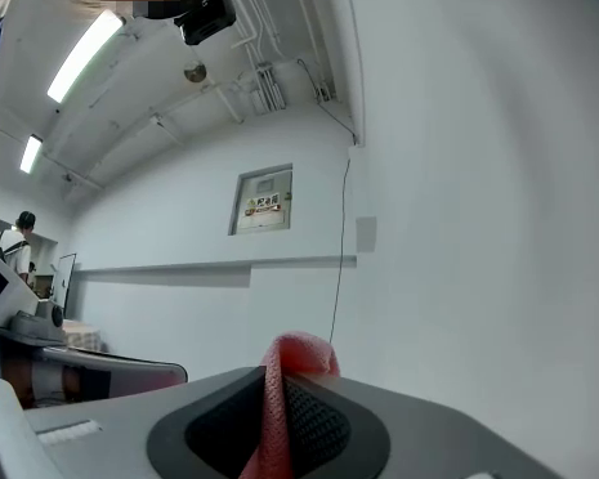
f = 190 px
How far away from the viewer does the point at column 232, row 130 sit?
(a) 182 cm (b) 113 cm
(a)
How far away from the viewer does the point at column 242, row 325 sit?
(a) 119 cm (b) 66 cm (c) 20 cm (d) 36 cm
(a)
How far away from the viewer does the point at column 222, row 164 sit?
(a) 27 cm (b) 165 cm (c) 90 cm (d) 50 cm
(b)
